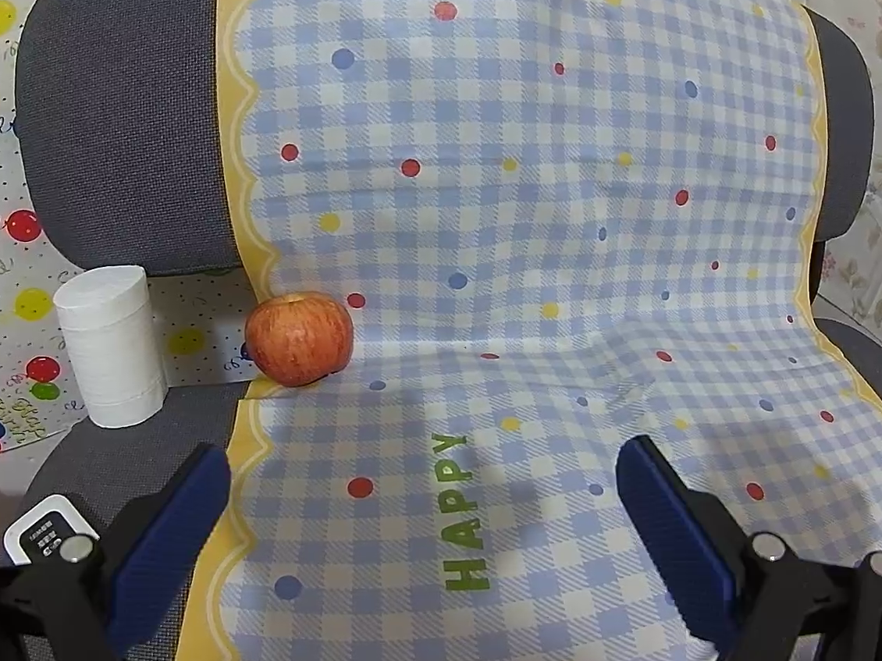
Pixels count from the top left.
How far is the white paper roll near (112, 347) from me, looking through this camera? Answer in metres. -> 0.279 m or so.
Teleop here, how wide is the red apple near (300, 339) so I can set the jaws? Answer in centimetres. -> I'd put it at 8.2 cm.
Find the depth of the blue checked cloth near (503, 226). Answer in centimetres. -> I'd estimate 35.6 cm.
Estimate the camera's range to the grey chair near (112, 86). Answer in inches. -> Looks like 10.3 in.
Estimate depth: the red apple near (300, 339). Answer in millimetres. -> About 330 mm from the camera.
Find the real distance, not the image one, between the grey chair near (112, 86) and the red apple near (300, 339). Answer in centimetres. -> approx 23.5 cm
